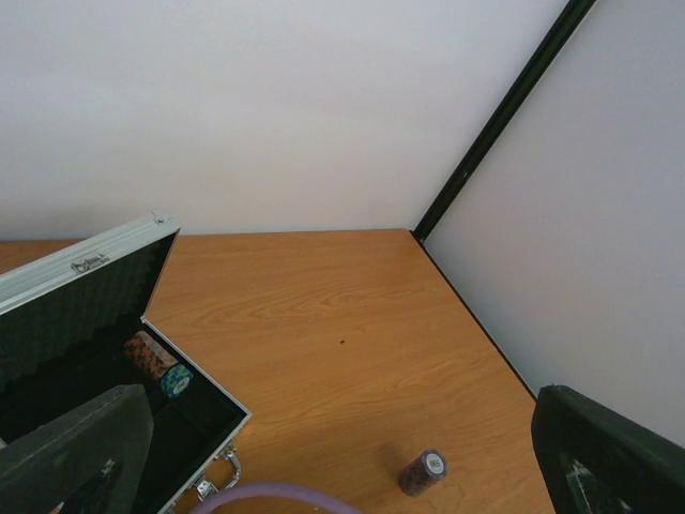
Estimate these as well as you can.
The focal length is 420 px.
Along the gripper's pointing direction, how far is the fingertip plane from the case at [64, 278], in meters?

0.242 m

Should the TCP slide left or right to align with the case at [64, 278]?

left

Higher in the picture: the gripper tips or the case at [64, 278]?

the case at [64, 278]

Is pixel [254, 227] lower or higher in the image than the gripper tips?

higher

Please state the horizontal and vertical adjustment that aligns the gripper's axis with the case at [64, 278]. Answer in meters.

0.238 m left; 0.094 m down

